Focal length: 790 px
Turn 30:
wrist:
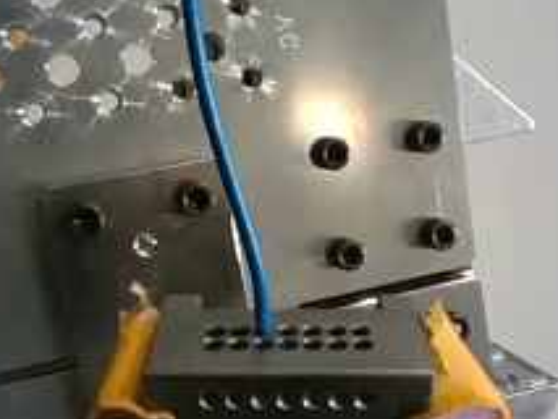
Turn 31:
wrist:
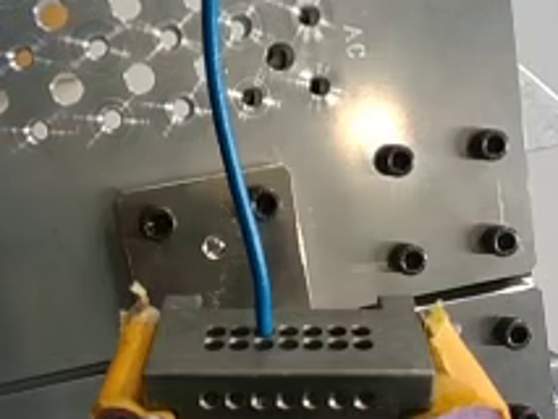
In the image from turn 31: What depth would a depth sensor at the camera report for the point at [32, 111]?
22 cm
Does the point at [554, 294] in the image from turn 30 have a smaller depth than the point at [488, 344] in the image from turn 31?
no
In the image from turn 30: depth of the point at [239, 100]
22 cm
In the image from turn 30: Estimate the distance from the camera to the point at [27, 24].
21 cm
